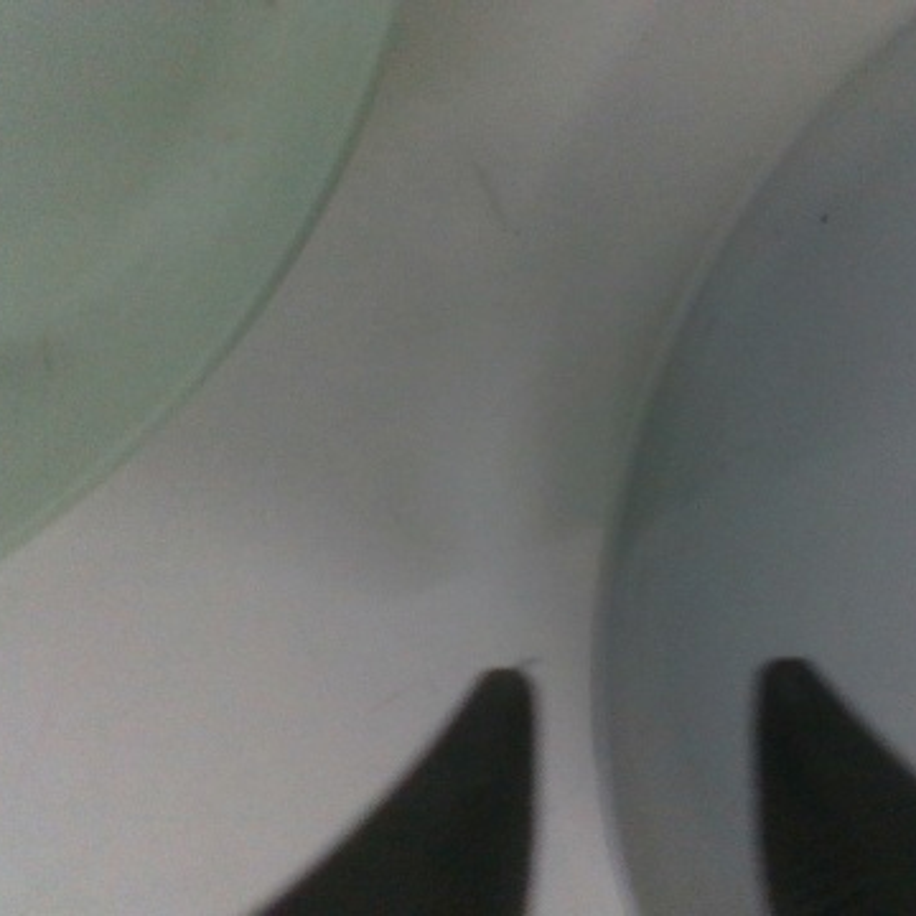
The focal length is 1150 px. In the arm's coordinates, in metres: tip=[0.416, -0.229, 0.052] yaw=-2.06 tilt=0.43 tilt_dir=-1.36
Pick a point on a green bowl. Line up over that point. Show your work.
Green bowl: at (29, 281)
Spot straight below the gripper: (570, 659)
Gap right in the image: about -0.059 m
Gap up in the image: about 0.050 m
Image right, in the arm's axes = (cos(yaw), sin(yaw)) = (cos(-2.06), sin(-2.06)) = (-0.470, -0.883)
Image up, in the arm's axes = (-sin(yaw), cos(yaw)) = (0.883, -0.470)
Move = gap right * image right + gap up * image up = -0.059 * (-0.470, -0.883) + 0.050 * (0.883, -0.470) = (0.072, 0.029) m
Target = tip + move = (0.416, -0.229) + (0.072, 0.029) = (0.488, -0.200) m
Distance to move = sqrt(0.072^2 + 0.029^2) = 0.078 m
Lined up to begin with (within 0.02 m)? 0.078 >= 0.02, so no
